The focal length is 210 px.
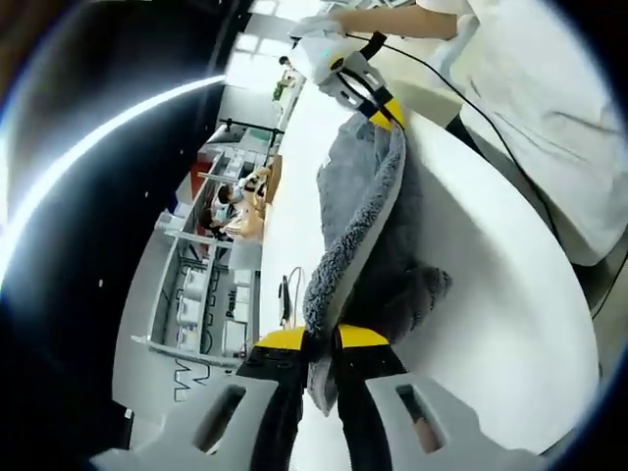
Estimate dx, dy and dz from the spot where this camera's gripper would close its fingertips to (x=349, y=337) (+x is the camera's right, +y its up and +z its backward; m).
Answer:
(0.018, 0.002, 0.032)

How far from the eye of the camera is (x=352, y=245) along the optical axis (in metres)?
0.12

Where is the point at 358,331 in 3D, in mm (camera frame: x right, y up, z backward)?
(20, -49, -98)

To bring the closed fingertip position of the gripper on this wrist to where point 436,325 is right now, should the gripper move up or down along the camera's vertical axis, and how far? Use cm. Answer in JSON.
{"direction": "down", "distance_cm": 4.4}

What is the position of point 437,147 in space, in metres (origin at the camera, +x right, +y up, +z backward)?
(0.160, 0.120, -0.230)

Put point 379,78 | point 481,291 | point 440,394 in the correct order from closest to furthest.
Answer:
point 440,394 < point 481,291 < point 379,78

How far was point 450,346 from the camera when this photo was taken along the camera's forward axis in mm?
153

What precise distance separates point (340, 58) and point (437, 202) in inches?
8.59

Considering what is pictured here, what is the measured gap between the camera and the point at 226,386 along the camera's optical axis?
5.1 centimetres

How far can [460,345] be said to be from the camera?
0.14 m

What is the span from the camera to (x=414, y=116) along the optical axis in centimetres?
28.4

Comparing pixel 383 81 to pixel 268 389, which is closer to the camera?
pixel 268 389

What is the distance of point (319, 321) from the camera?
0.11 metres

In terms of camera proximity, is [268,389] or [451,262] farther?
[451,262]

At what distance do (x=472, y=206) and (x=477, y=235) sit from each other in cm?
3.3

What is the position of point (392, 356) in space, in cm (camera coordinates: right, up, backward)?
(3.0, -4.9, -7.1)

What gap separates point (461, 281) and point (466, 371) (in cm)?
9.1

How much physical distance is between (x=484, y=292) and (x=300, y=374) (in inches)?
6.76

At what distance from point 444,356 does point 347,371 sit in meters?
0.16

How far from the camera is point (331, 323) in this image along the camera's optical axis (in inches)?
4.24

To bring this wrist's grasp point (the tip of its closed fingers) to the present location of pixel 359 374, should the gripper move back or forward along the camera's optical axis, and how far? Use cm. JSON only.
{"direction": "back", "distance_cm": 6.1}

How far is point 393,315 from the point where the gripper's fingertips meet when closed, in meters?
0.10

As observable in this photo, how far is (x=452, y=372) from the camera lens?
138 millimetres

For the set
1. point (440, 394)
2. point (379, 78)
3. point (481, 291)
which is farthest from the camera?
point (379, 78)

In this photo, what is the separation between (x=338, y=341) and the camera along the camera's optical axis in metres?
0.10

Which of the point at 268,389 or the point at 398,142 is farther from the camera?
the point at 398,142

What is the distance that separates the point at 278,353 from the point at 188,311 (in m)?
2.32
